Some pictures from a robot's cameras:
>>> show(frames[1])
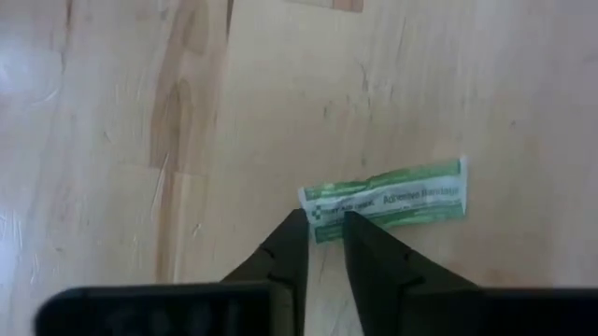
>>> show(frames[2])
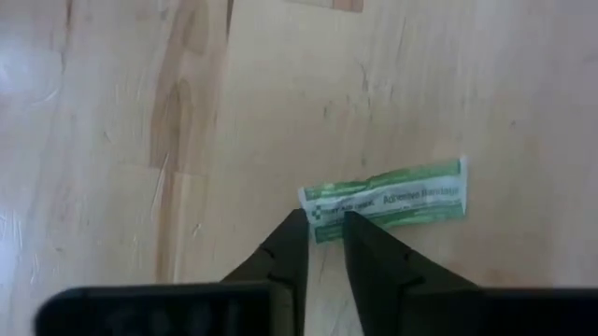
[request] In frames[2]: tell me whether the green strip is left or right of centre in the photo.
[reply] right
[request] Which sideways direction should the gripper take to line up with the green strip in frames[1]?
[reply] right
